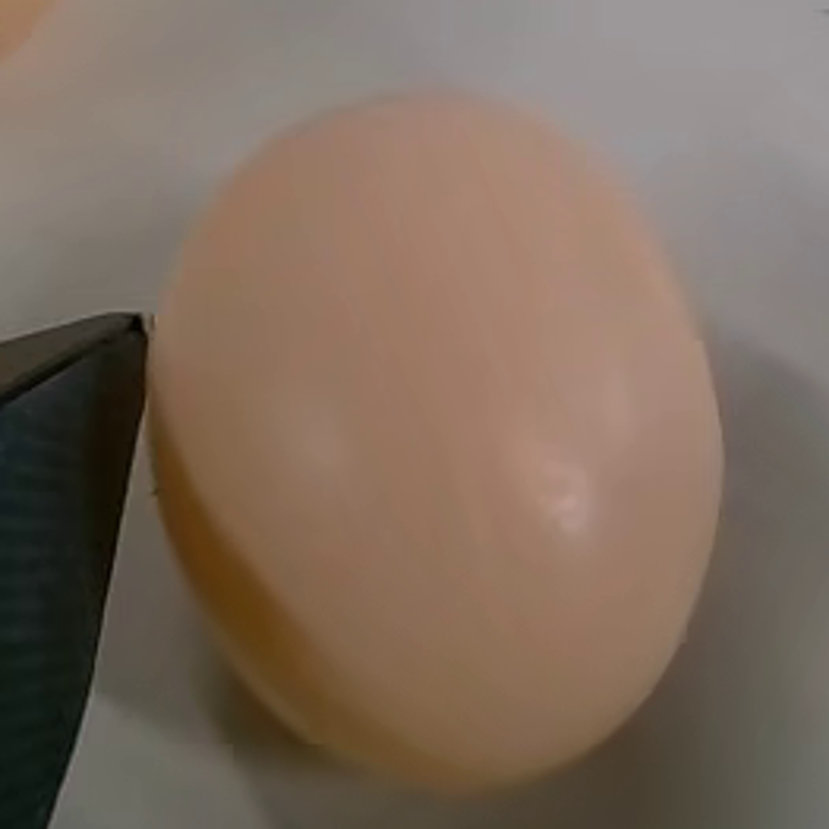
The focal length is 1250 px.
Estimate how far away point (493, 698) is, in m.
0.079
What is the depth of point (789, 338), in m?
0.121
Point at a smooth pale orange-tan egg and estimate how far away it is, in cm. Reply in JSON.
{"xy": [442, 449], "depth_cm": 7.6}
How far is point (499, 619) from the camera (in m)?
0.077
